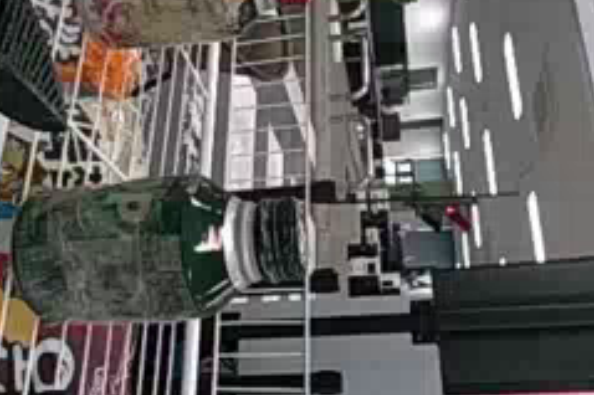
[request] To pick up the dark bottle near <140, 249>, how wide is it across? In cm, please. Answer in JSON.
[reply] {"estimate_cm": 6.2}
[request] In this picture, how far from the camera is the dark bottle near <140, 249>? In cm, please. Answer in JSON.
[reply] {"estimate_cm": 22.9}
